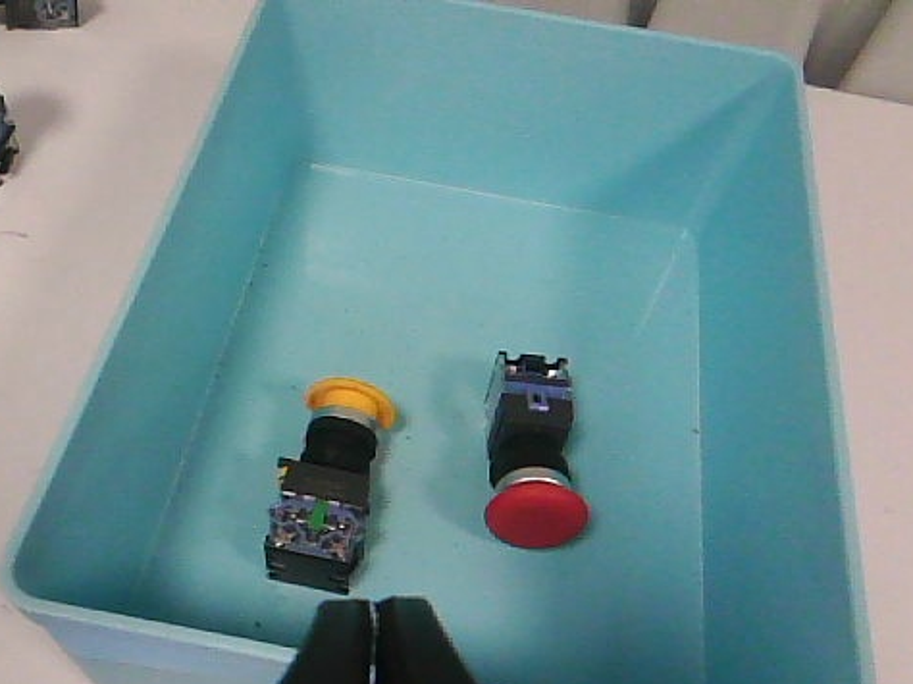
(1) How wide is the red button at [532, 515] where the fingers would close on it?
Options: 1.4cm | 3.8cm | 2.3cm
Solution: 3.8cm
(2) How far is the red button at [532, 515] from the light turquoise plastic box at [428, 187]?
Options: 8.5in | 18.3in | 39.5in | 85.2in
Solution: 8.5in
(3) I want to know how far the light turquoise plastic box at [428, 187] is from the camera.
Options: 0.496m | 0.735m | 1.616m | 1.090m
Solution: 0.496m
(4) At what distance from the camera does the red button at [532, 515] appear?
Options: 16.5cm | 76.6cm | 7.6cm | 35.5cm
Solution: 35.5cm
